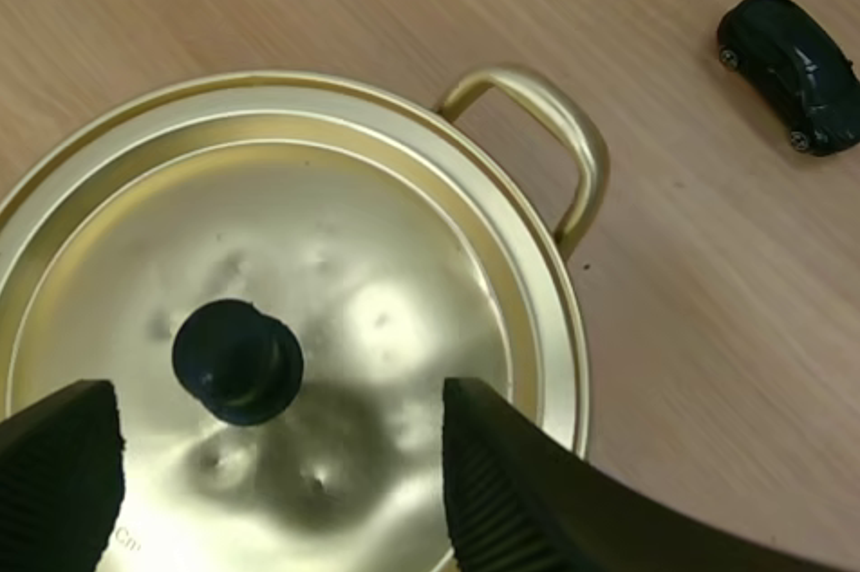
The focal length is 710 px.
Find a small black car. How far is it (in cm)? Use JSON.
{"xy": [774, 44], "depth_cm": 26.1}
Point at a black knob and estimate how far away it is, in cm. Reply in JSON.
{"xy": [237, 358], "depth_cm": 15.3}
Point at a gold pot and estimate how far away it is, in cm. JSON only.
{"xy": [313, 197], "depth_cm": 19.7}
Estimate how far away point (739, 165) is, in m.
0.267
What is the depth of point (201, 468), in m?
0.170
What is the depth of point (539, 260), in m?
0.184
